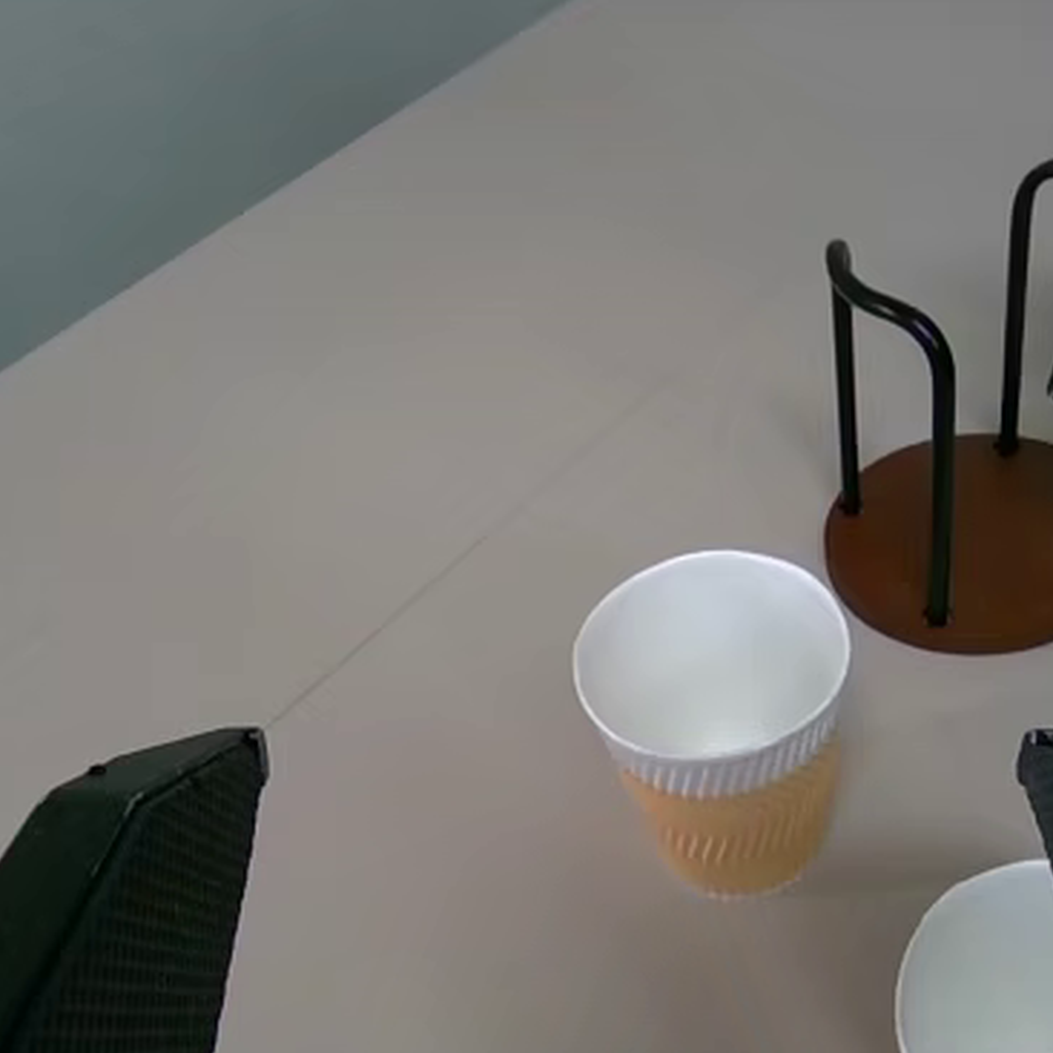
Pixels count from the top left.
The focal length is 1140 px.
**Check whether the width of the cup at [712, 661] is under 30 mm.**
No

**Along whichever side is longest, how long is the cup at [712, 661] in mm?**
98

